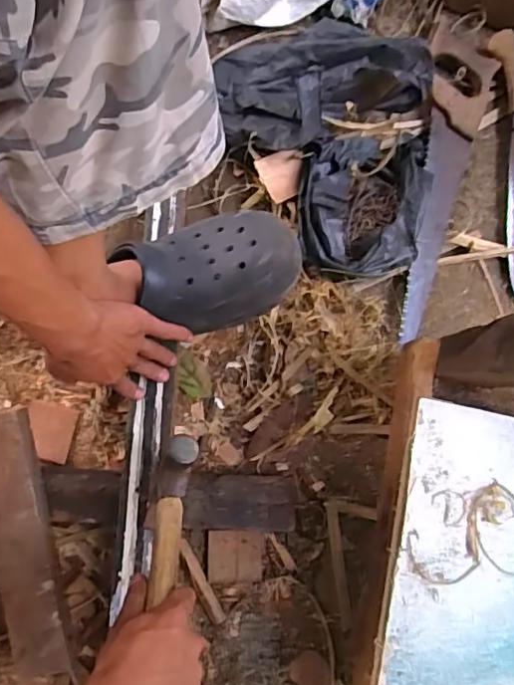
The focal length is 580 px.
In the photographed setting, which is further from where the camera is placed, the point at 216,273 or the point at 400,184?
the point at 400,184

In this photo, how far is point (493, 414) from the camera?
596 millimetres

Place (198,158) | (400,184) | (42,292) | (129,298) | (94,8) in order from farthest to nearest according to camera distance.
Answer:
(400,184)
(129,298)
(198,158)
(42,292)
(94,8)

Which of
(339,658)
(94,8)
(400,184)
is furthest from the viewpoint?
(400,184)

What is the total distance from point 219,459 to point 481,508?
29.5 cm

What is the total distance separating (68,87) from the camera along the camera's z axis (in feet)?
1.046

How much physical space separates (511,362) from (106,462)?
1.497ft

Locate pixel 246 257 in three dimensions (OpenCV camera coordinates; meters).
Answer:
(-0.011, -0.083, 0.560)

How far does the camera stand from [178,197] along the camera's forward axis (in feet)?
2.246

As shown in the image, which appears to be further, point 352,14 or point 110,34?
point 352,14

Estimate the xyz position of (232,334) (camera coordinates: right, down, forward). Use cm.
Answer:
(-3.1, -1.1, 71.1)

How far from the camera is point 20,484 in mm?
580

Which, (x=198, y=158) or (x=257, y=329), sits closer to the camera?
(x=198, y=158)

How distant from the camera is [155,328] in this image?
552mm

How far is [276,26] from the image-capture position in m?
0.773

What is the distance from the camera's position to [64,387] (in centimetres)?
68.4

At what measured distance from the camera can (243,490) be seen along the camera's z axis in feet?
2.162

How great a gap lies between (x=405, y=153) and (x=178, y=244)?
1.105 ft

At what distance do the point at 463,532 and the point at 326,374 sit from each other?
0.758 feet

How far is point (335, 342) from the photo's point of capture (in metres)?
0.711

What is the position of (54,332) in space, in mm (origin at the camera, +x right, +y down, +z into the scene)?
(-153, -8, 425)

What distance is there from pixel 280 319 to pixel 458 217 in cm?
26.3

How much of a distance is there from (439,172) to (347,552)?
48.0cm
